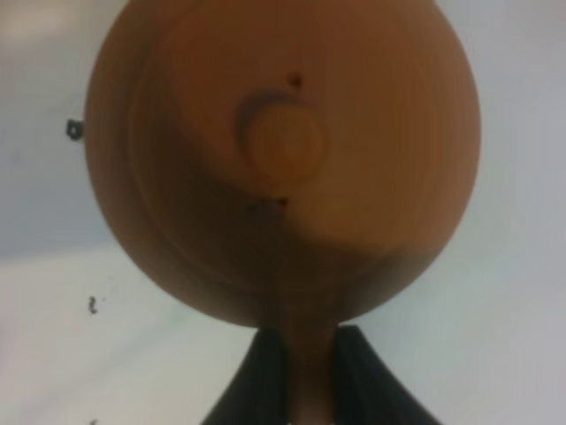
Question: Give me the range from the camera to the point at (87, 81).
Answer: roughly 176 millimetres

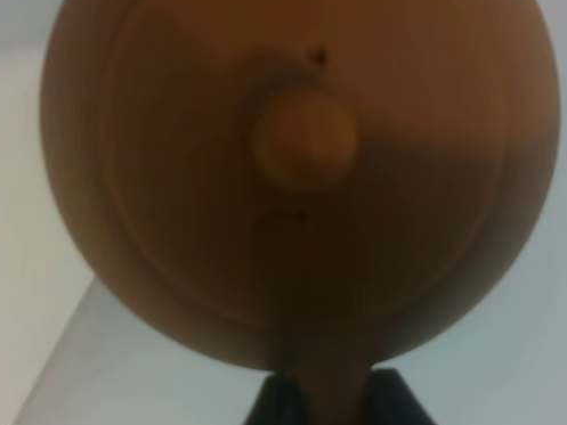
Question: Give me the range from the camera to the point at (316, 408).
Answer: roughly 109 millimetres

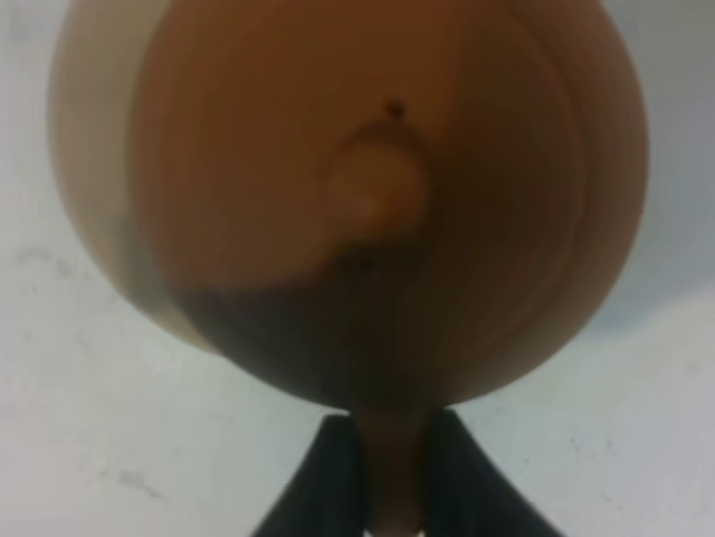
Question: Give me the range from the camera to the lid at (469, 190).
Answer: roughly 156 millimetres

